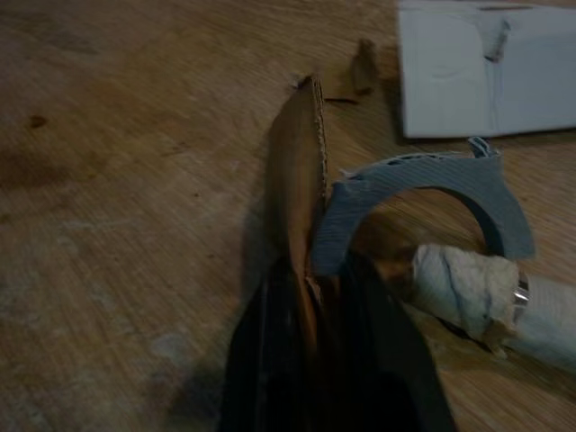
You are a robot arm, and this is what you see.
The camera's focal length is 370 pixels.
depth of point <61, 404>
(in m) Around 0.090 metres
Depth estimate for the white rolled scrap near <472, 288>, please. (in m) Around 0.086 metres
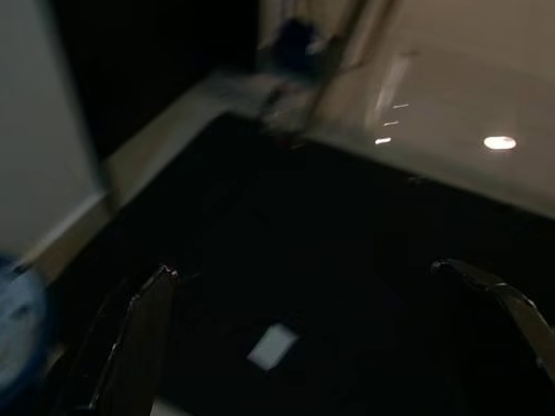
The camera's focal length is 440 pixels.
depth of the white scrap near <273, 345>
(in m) Around 0.910 metres
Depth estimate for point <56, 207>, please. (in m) Around 0.961 metres
